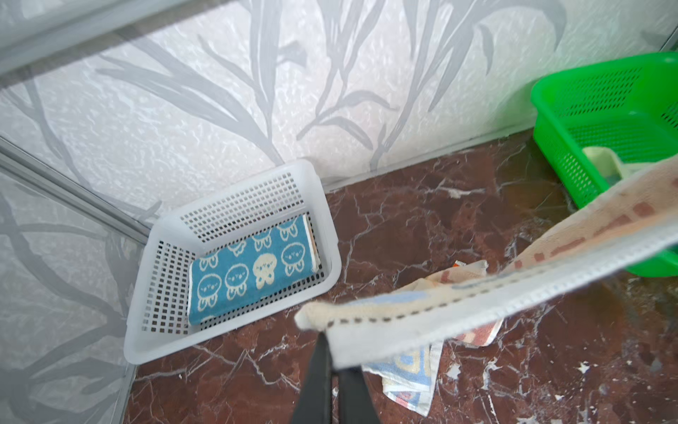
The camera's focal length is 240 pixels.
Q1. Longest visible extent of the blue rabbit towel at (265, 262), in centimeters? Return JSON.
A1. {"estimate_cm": 26.6}

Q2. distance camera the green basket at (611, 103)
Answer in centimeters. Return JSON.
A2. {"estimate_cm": 47.0}

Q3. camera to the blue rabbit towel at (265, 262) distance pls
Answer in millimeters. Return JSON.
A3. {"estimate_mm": 474}

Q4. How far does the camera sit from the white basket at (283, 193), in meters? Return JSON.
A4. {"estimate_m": 0.514}

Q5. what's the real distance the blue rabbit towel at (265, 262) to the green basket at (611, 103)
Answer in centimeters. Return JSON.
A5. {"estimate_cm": 74.7}

